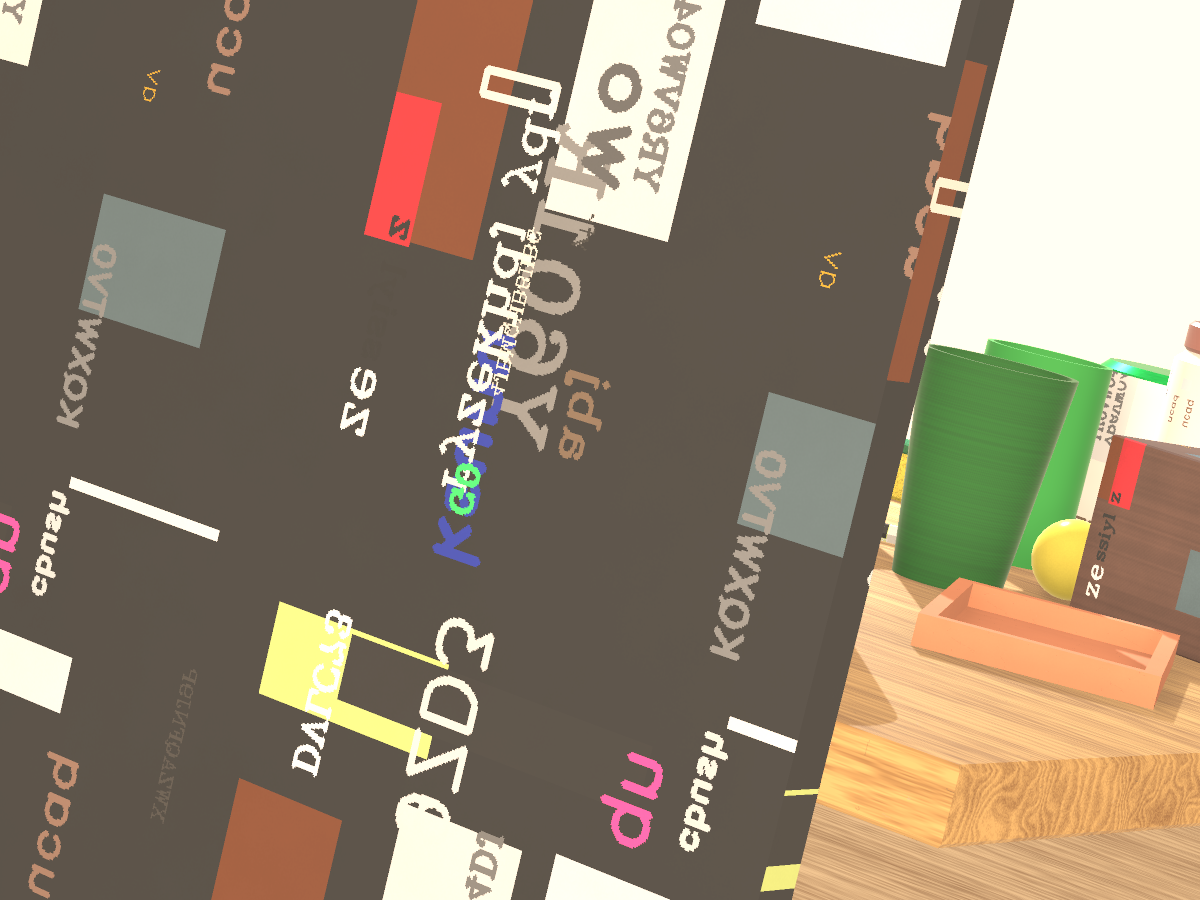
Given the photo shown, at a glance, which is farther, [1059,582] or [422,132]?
[1059,582]

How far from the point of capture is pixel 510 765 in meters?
1.19

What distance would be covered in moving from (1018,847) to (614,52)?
354.8 cm

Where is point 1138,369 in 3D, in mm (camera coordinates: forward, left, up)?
(1918, -285, 43)

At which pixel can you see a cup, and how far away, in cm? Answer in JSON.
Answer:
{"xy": [975, 464], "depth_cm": 169.0}

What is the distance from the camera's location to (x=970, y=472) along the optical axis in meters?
1.69

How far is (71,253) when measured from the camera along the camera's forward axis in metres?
1.32

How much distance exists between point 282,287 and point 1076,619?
50.8 cm

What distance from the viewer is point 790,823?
1.14 meters

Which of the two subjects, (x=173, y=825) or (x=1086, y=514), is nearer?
(x=173, y=825)

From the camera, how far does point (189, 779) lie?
4.183ft

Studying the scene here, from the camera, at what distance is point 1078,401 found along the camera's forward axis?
185.6 centimetres

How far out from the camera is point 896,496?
2.04 metres

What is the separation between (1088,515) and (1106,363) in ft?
0.27

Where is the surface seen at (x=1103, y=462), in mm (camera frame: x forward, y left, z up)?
(1925, -267, -7)

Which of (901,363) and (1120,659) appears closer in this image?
(901,363)

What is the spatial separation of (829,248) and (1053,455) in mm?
745

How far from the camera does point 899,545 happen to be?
171.9cm
